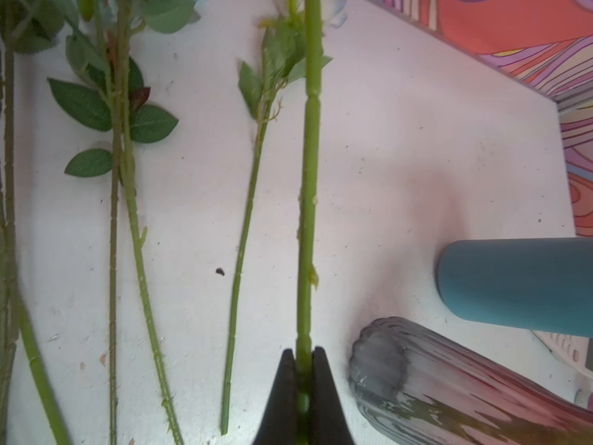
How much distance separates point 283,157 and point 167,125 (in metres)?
0.112

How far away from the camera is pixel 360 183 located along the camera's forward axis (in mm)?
317

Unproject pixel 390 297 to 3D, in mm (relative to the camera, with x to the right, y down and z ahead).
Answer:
(113, 84, 315)

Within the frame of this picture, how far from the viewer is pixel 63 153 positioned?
19.6cm

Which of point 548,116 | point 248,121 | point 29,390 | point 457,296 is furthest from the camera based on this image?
point 548,116

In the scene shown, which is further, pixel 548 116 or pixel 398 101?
pixel 548 116

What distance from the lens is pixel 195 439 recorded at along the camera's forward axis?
0.212 metres

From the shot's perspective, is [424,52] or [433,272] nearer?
[433,272]

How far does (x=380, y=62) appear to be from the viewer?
0.360m

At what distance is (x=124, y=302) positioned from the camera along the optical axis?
0.202 meters

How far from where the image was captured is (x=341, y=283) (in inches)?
11.36

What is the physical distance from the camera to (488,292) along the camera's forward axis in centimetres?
30.1

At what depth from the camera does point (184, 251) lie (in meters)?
0.224

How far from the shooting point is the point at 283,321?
10.03 inches

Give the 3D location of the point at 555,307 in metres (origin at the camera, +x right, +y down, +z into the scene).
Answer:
(0.247, 0.075, 0.250)

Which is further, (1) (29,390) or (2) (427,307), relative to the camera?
(2) (427,307)

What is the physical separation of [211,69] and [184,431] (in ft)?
0.982

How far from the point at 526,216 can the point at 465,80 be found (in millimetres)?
252

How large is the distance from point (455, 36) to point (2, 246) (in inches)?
25.68

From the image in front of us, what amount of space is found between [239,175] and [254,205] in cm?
3.1

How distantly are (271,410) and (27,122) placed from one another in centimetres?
25.2

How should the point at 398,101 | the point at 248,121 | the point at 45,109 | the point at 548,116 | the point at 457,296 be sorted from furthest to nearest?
the point at 548,116 → the point at 398,101 → the point at 457,296 → the point at 248,121 → the point at 45,109

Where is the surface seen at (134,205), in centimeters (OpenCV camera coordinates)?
(-13.0, -1.3, 20.8)
